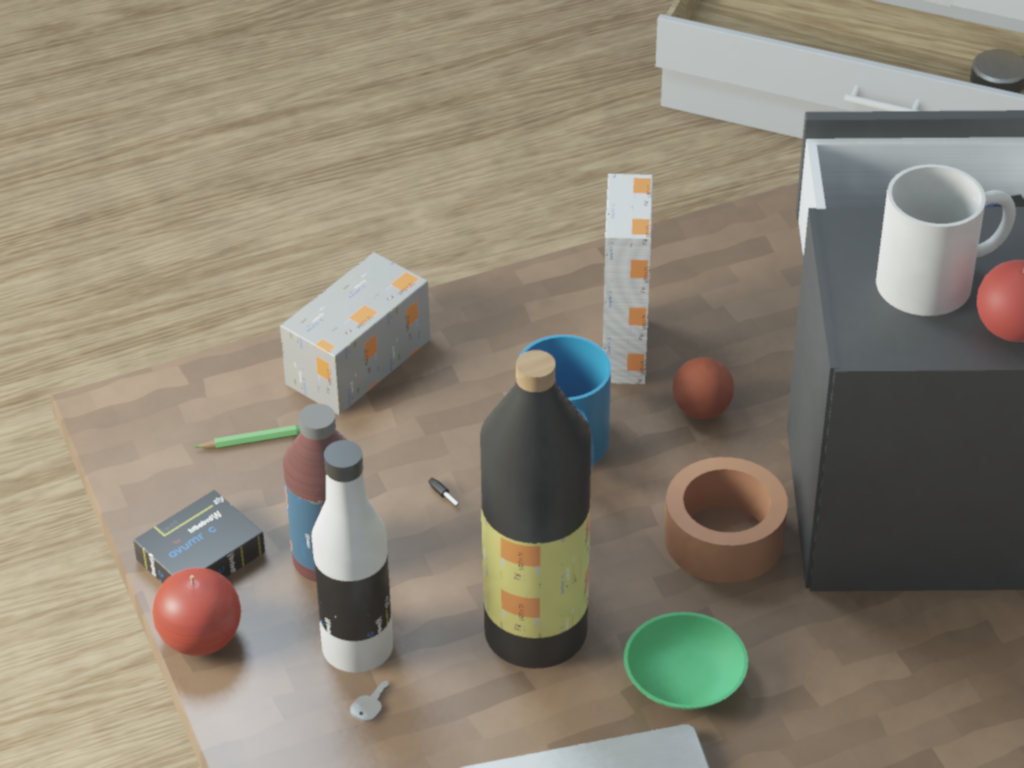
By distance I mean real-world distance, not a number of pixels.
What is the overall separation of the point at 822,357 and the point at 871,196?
29.8 cm

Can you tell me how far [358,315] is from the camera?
2323 mm

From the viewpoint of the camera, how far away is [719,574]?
2.178m

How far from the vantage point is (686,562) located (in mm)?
2187

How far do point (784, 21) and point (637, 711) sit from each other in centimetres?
208.9

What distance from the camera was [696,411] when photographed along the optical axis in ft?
7.550

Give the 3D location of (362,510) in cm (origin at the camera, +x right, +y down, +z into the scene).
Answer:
(-11.9, 10.1, 200.8)

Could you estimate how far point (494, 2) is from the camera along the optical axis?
165.38 inches

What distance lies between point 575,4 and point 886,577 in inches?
86.29

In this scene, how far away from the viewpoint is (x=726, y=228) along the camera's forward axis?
252.5cm

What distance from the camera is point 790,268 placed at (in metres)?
2.481

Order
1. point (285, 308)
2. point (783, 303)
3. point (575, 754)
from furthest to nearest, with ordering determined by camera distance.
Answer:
point (285, 308), point (783, 303), point (575, 754)

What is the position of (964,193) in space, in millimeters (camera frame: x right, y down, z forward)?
(364, -153, 2032)

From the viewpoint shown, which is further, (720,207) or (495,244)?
(495,244)

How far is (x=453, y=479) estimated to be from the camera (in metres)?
2.277

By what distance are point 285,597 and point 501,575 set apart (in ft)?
0.744

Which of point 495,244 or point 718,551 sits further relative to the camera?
point 495,244
